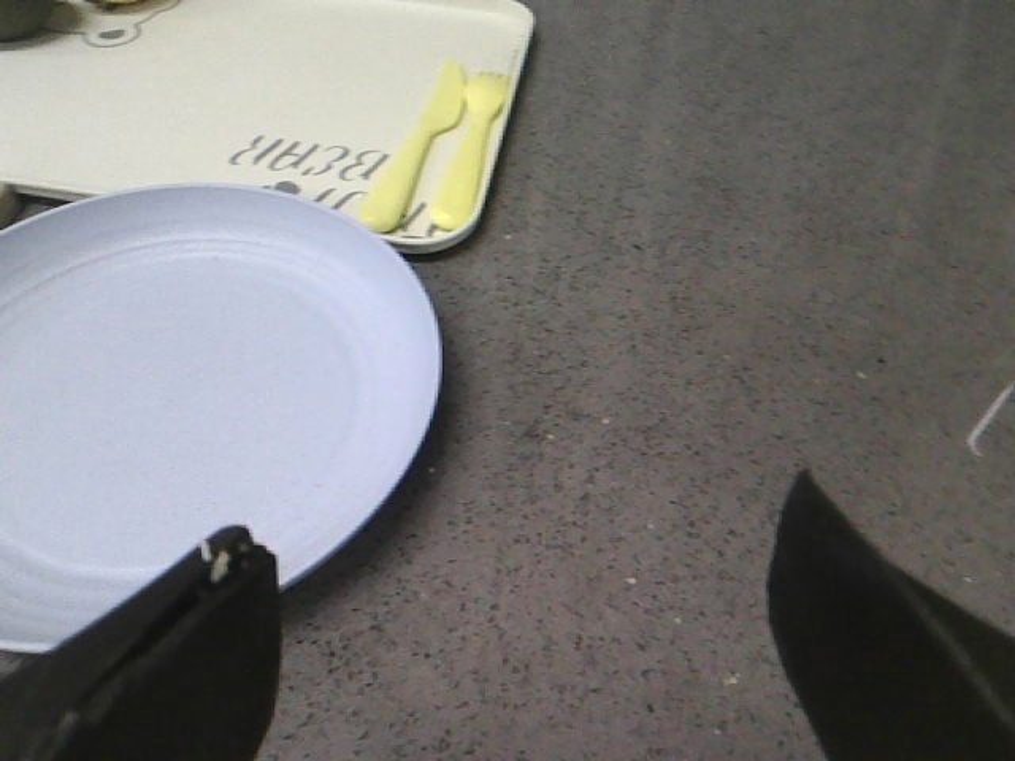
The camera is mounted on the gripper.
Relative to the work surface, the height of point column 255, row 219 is 0.020 m.
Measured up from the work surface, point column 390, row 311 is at 0.019 m.
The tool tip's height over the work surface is 0.160 m.
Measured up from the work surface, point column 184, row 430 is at 0.000 m.
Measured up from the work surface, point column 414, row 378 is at 0.023 m.
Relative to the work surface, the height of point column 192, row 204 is 0.024 m.
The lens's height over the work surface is 0.269 m.
